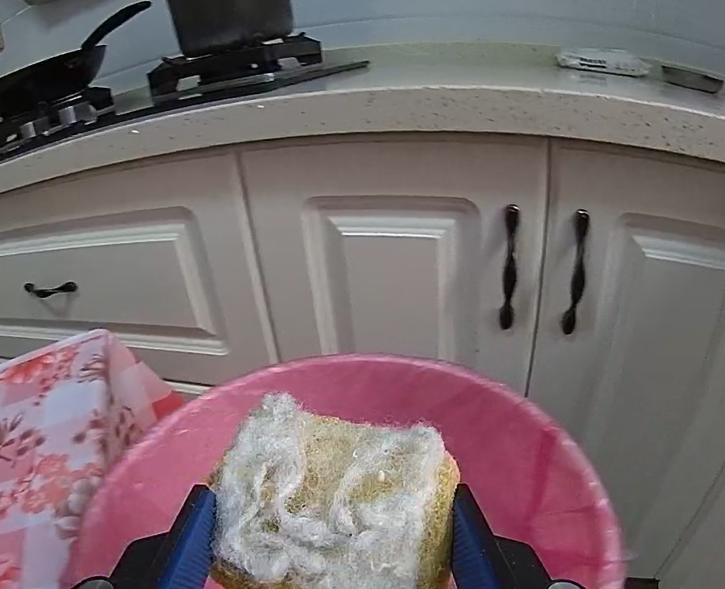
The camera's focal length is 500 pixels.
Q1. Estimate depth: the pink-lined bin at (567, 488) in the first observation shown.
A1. Depth: 0.202m.

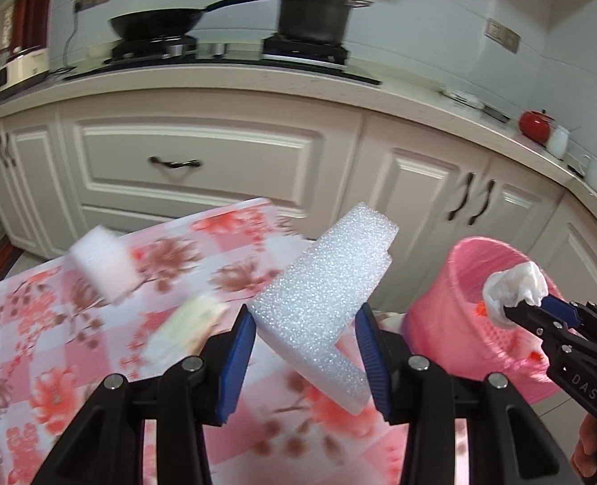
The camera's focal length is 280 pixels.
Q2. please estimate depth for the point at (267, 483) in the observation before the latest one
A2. Close to 0.112m.

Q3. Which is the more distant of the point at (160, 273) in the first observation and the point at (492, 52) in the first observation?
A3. The point at (492, 52) in the first observation is deeper.

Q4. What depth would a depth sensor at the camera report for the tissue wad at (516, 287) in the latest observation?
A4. Roughly 0.152m from the viewpoint.

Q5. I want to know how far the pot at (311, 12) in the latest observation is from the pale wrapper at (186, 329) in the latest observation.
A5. ~0.697m

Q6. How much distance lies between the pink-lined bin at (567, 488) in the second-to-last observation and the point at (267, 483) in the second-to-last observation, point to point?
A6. Roughly 0.155m.

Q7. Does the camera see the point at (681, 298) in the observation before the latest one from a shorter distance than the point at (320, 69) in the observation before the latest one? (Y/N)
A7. Y

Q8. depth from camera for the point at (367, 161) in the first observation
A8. About 0.445m from the camera.

